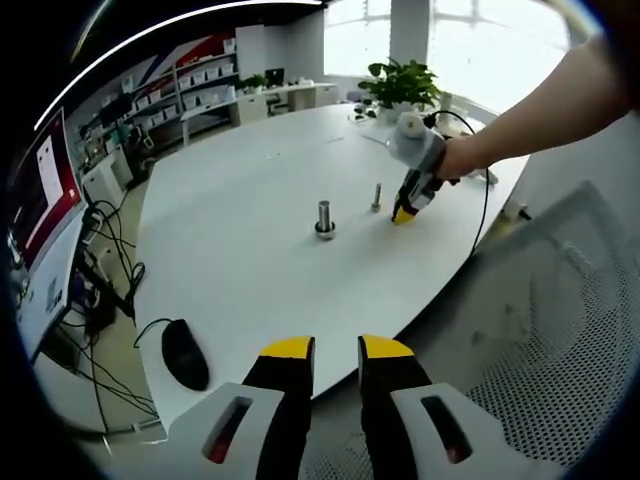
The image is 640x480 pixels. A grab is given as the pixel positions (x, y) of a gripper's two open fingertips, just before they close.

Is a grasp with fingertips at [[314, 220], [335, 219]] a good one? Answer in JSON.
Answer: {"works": true}

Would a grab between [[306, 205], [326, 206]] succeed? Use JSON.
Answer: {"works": false, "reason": "misses"}

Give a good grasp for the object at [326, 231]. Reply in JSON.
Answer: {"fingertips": [[314, 219], [335, 218]]}

